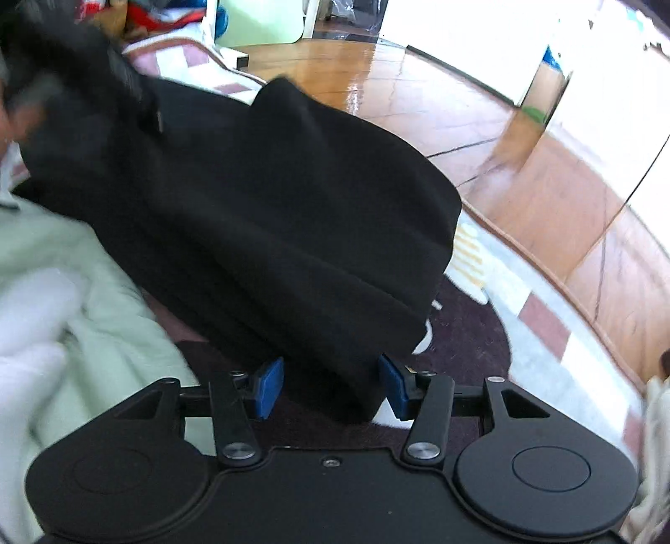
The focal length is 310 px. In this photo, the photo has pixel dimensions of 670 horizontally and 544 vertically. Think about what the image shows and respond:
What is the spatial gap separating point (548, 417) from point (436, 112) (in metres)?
0.68

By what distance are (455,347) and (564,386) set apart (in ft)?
0.43

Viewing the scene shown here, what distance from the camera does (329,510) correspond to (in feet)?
0.14

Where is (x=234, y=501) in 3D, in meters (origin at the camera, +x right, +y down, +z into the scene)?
(-0.016, 0.036, 0.044)

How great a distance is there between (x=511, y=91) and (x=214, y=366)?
1.48 m

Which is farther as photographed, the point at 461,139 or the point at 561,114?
the point at 561,114

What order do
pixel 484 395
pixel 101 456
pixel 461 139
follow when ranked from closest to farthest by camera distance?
pixel 101 456 < pixel 484 395 < pixel 461 139

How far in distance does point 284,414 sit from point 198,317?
7.9 centimetres

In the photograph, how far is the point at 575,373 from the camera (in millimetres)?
227

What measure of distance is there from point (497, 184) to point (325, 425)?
17.37 inches

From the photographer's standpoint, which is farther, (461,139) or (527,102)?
(527,102)

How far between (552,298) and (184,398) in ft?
1.19

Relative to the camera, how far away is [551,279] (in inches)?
12.01

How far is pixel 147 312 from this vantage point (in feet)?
0.58

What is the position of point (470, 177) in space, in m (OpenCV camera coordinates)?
(0.214, -0.170, 0.400)

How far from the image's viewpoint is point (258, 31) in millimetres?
674

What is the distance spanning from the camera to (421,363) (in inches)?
8.16

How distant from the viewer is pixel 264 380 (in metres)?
0.10

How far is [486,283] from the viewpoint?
0.881 ft

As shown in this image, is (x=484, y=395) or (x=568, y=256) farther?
(x=568, y=256)

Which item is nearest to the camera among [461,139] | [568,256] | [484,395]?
[484,395]

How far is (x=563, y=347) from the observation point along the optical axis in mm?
244

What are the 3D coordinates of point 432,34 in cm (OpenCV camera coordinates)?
(53.4, -127.4, 107.1)
